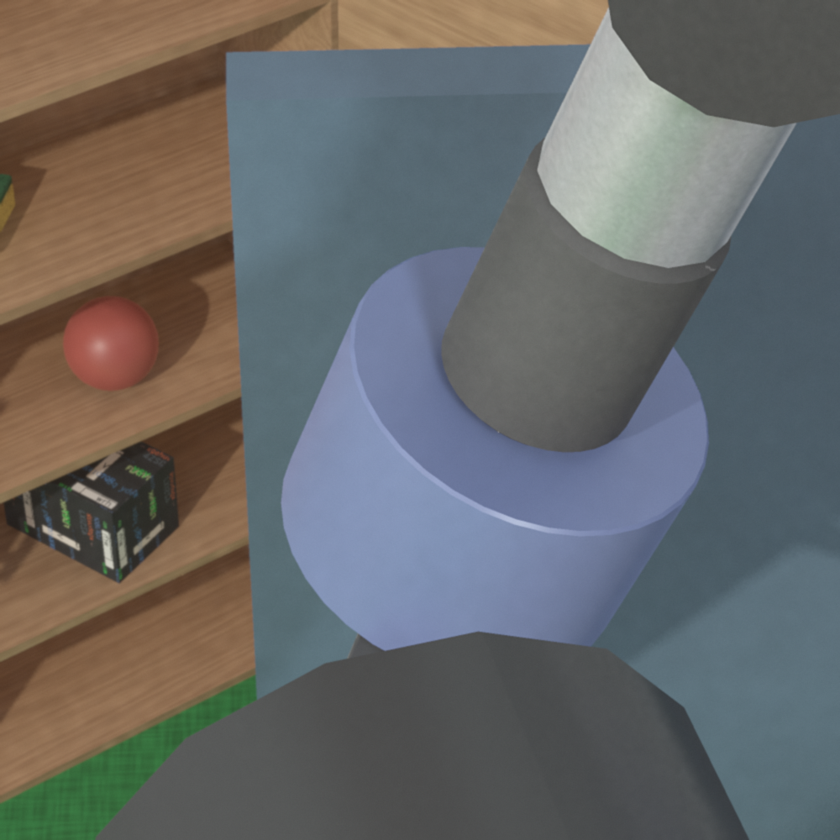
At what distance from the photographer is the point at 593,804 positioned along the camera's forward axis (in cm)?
25.1

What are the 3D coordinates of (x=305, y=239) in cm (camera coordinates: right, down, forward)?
(-2.8, -4.4, 57.8)

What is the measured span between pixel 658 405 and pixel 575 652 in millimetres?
241

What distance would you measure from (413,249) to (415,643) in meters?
0.120

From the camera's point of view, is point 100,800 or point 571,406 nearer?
point 571,406

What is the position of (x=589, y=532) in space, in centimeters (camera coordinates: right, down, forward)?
(3.4, 2.3, 47.7)

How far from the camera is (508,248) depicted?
1.517 ft

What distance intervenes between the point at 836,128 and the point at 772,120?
16.4 centimetres

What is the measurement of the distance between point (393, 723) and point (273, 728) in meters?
0.014

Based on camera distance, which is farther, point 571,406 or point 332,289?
point 332,289

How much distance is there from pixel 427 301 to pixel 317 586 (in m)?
0.067

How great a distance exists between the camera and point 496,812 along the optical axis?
0.247m

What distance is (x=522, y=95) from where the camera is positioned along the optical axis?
21.77 inches

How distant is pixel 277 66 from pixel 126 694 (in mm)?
1380

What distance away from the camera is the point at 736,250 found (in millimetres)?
589

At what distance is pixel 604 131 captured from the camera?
433mm

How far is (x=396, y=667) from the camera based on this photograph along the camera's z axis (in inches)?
10.29

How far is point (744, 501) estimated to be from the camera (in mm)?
650

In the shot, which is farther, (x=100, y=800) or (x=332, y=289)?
(x=100, y=800)

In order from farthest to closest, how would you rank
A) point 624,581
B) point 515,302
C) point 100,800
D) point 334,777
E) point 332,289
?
1. point 100,800
2. point 332,289
3. point 624,581
4. point 515,302
5. point 334,777

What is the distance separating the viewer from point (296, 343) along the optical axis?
60.1cm

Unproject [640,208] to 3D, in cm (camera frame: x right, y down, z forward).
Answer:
(4.1, -3.9, 43.8)

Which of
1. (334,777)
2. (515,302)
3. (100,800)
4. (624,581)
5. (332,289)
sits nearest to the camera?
(334,777)
